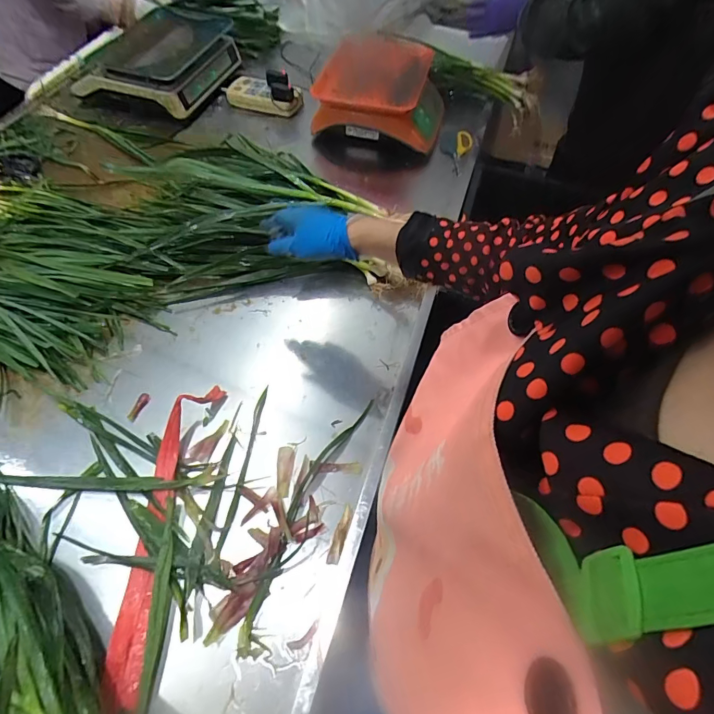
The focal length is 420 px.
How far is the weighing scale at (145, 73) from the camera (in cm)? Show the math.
Edges: (71, 92), (241, 59)
True size ≈ 42.3 cm
Size in pixels = √((241 - 71)² + (92 - 59)²) = 173 px
Depth = focal length · true size / size in pixels = 420 · 42.3 / 173 = 102.7 cm
